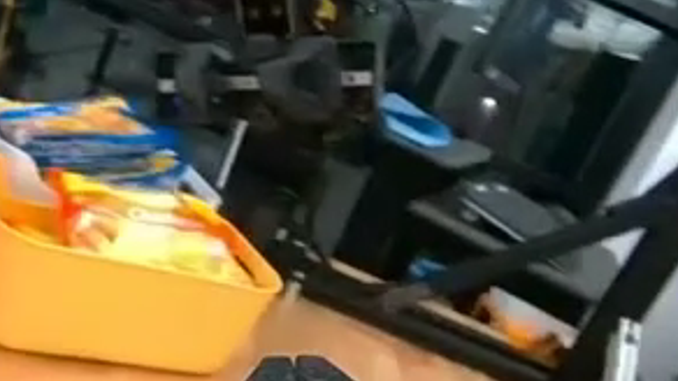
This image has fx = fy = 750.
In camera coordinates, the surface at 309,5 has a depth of 606mm.
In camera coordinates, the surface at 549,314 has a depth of 1139mm.
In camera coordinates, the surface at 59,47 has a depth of 3321mm.
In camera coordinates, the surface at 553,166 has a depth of 3845mm.
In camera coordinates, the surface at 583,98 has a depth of 3798mm.
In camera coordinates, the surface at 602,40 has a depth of 3723mm.
